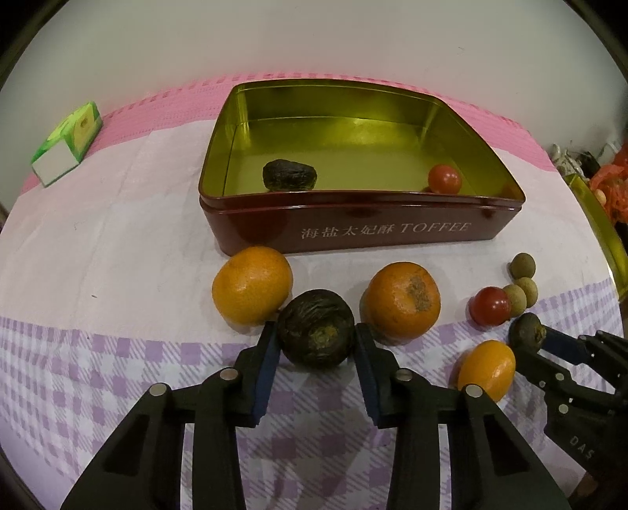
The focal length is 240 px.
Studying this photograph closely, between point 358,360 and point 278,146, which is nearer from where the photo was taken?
point 358,360

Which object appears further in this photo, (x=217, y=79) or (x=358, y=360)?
(x=217, y=79)

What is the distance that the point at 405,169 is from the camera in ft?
0.659

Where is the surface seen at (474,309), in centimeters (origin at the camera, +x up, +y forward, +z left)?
(-2.9, 13.0, -10.4)

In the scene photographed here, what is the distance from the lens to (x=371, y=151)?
0.209 m

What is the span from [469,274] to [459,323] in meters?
0.041

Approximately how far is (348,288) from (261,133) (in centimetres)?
17.8

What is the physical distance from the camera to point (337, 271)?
0.146 m

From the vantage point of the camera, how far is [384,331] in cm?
11.4

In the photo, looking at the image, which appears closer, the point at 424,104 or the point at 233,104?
the point at 233,104

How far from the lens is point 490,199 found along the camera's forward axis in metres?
0.123

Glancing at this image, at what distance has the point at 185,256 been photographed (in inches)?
5.64

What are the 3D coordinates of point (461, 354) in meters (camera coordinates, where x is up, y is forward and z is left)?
(-0.056, 0.125, -0.093)

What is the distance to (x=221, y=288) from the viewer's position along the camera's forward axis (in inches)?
3.99

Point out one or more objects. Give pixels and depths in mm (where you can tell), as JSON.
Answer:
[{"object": "red toffee tin", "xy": [353, 232], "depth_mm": 137}, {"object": "green box", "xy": [68, 141]}, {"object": "tomato", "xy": [444, 179], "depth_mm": 166}, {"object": "dark wrinkled fruit", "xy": [316, 327], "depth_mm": 105}]

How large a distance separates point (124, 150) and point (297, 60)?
293 millimetres

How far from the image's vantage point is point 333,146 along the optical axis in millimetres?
208

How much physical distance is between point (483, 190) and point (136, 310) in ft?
0.995
